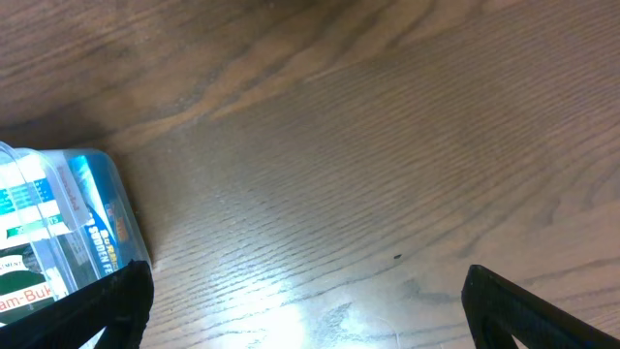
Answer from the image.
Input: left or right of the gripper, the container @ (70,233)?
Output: Left.
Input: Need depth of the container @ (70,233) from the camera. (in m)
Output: 0.194 m.
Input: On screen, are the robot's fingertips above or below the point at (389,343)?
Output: Above.
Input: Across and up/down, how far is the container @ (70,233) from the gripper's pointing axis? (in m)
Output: Left 0.148 m / down 0.043 m.
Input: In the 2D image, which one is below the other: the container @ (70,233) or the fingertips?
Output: The fingertips.
